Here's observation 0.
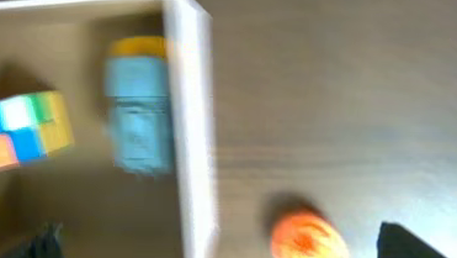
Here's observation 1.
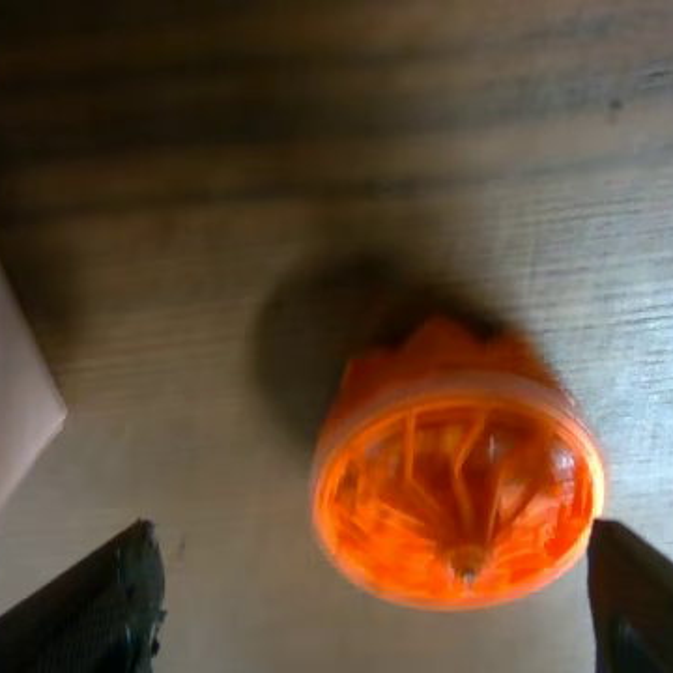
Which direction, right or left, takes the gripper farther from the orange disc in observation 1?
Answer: left
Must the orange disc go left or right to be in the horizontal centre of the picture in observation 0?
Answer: left
